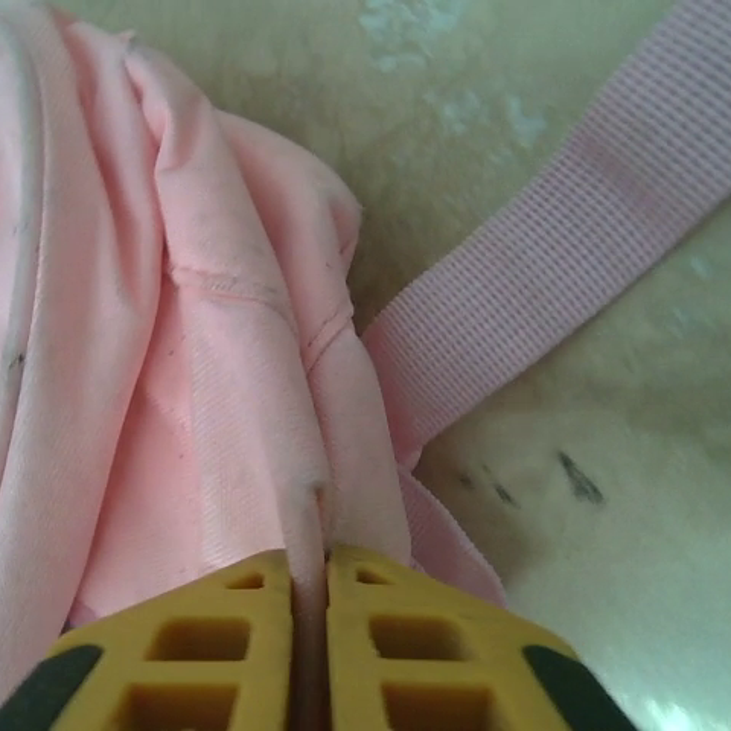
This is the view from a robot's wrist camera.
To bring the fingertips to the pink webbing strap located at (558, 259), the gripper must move 1.7in to the right, 1.6in up and 1.3in forward.
